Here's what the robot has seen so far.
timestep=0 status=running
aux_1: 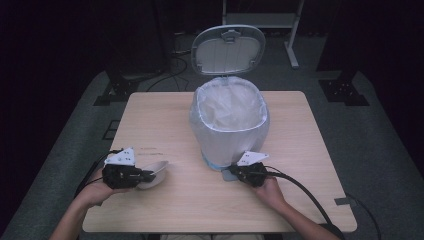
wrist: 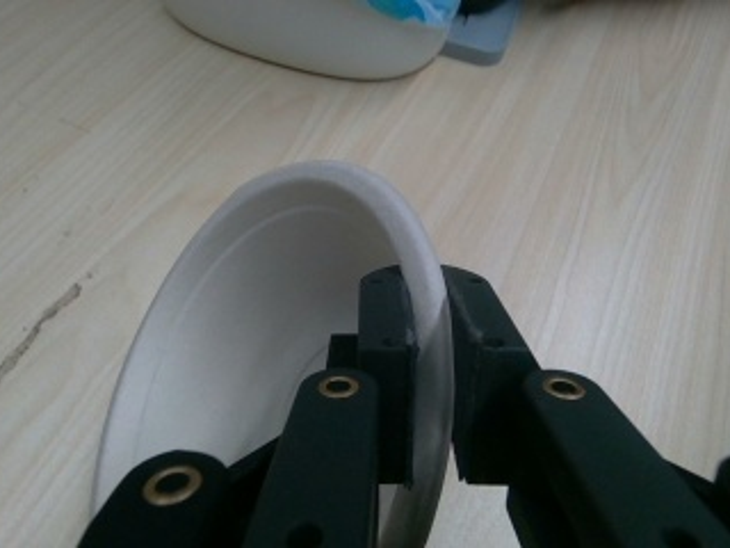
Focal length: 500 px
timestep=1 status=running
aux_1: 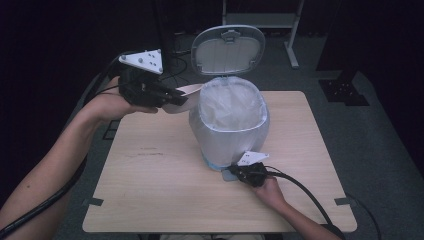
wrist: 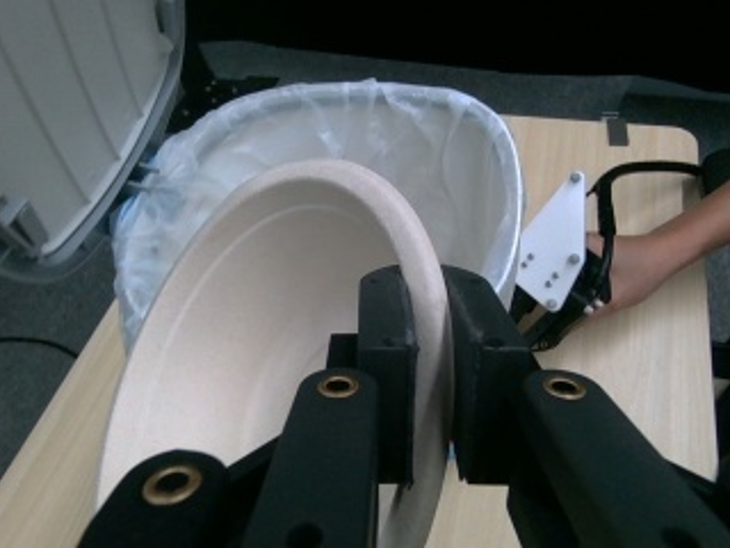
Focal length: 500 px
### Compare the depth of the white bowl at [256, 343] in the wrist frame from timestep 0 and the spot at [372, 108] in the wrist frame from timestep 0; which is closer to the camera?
It looks like the white bowl at [256, 343] in the wrist frame from timestep 0 is nearer.

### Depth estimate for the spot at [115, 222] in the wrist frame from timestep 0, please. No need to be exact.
Around 22 cm.

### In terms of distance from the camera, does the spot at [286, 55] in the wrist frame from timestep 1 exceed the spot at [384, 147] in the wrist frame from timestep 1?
Yes

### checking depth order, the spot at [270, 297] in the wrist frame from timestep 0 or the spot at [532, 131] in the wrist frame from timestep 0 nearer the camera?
Pretty sure it's the spot at [270, 297] in the wrist frame from timestep 0.

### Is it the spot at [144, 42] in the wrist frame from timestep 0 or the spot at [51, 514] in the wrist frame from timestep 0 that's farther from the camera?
The spot at [144, 42] in the wrist frame from timestep 0.

